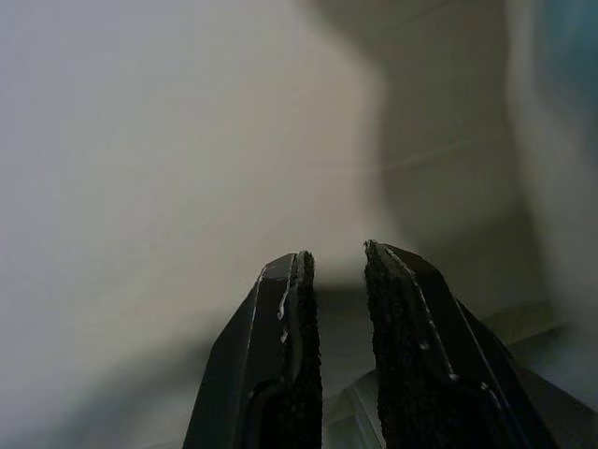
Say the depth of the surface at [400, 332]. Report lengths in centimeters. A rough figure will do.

approximately 7 cm

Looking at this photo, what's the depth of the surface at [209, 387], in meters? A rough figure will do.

approximately 0.06 m

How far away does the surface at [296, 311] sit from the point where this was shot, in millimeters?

approximately 74 mm

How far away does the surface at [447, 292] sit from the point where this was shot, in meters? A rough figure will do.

approximately 0.07 m

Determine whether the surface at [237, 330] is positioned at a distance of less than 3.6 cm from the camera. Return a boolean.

false

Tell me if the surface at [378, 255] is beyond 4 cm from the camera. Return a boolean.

true

